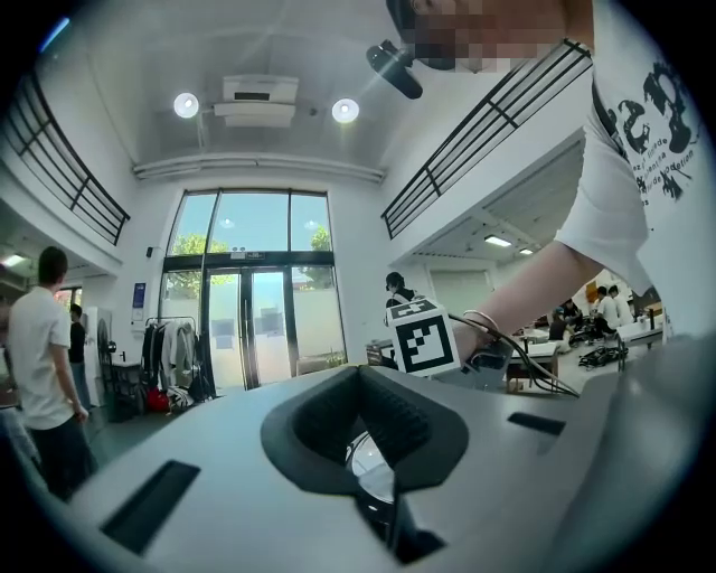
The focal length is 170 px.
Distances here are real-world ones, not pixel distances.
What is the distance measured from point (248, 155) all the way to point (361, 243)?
349.0cm

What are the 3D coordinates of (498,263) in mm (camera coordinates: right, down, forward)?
(5386, -872, 5367)

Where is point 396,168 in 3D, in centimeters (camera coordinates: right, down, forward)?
(97.4, -300.0, 372.5)

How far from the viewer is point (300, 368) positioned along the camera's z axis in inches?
103.39

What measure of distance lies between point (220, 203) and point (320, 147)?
294.8 cm

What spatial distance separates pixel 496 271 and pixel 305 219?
684.1cm

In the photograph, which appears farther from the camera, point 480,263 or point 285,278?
point 480,263

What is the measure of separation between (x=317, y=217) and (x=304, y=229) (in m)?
0.498

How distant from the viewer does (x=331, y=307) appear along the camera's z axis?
363.6 cm

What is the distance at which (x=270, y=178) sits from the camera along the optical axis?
3.453 metres

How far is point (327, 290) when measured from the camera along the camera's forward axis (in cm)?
369.5

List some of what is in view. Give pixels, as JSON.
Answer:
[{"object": "cooker", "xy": [374, 463]}]

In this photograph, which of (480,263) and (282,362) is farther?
(480,263)

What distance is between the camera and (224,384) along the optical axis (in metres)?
2.522

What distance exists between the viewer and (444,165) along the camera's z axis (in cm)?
253.5

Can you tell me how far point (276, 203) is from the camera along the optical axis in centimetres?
376.6

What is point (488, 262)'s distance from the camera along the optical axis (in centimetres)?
530.1
